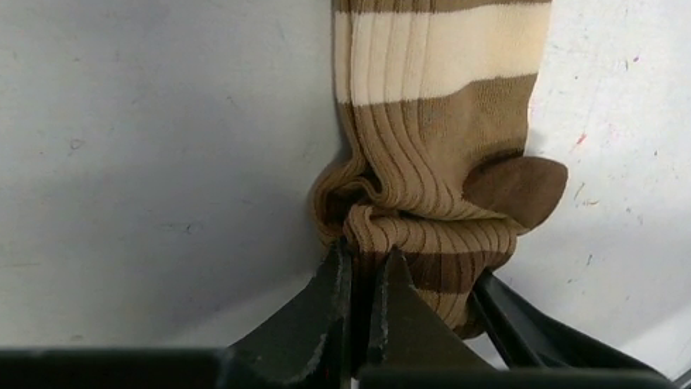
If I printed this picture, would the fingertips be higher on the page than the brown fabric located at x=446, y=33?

No.

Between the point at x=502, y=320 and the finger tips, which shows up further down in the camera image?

The point at x=502, y=320.

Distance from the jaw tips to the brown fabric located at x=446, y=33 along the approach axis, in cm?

4.8 centimetres.

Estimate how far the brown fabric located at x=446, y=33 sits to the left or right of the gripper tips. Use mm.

Right: 19 millimetres.

